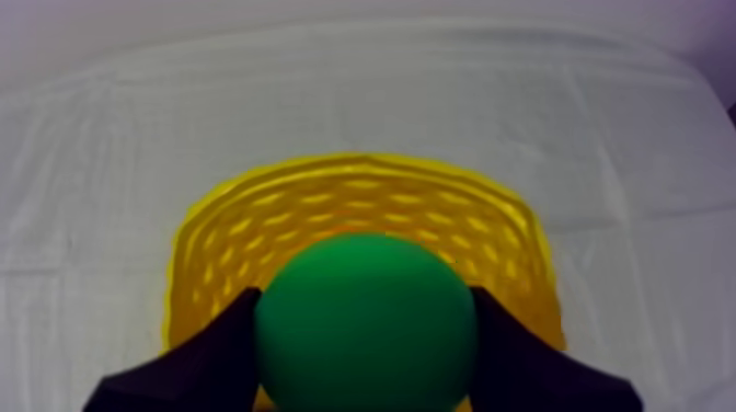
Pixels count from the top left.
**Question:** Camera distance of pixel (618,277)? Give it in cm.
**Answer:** Pixel (618,277) lies at roughly 29.8 centimetres from the camera.

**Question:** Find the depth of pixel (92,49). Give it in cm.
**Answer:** The distance from the camera to pixel (92,49) is 34.5 centimetres.

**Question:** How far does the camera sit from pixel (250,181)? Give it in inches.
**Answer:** In this image, the depth of pixel (250,181) is roughly 7.7 inches.

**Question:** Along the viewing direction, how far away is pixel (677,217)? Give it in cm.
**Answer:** Pixel (677,217) is at a depth of 33.0 centimetres.

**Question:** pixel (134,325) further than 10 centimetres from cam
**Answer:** yes

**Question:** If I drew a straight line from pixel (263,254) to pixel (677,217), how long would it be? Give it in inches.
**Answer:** Measured in 3D, the distance from pixel (263,254) to pixel (677,217) is 14.1 inches.

